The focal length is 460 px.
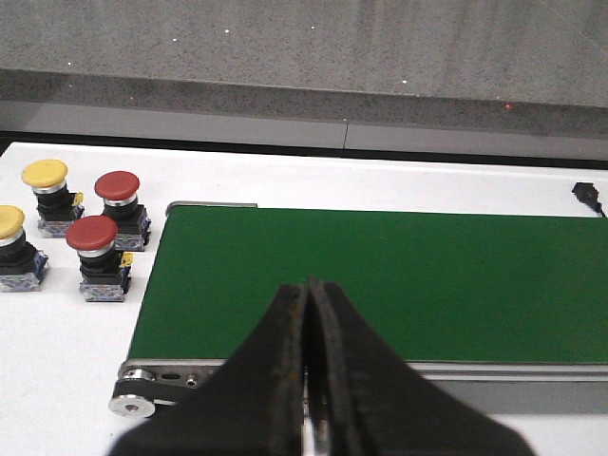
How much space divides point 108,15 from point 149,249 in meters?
0.38

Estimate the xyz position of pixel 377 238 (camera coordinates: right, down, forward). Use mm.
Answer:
(62, 27, 398)

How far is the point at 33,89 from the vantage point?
54.1 cm

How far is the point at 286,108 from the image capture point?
1.824ft

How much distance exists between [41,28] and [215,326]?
0.51 m

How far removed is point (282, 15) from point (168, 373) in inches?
22.63

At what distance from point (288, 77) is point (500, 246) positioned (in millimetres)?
305

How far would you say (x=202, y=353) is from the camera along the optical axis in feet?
1.00

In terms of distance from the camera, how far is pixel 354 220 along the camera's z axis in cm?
41.3

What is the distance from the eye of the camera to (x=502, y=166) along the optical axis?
613mm

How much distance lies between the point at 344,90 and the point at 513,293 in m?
0.29

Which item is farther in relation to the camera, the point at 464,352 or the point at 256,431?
the point at 464,352

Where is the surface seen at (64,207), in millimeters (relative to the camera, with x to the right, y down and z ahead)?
(-229, 1, 447)

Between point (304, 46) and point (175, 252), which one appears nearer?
point (175, 252)

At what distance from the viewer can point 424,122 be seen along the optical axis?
0.57 meters

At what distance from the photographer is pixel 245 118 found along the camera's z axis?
56.8cm

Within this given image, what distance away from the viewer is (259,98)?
0.55 metres

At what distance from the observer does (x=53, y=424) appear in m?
0.33

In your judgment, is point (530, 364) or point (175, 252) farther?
point (175, 252)

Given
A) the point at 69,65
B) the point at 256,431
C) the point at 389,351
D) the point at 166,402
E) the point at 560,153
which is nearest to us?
the point at 256,431

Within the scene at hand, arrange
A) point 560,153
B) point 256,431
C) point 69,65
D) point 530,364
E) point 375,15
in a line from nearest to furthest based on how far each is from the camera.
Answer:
point 256,431, point 530,364, point 69,65, point 560,153, point 375,15

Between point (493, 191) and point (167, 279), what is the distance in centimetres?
40.7

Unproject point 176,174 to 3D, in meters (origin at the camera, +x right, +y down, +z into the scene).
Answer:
(-0.153, -0.039, 0.556)
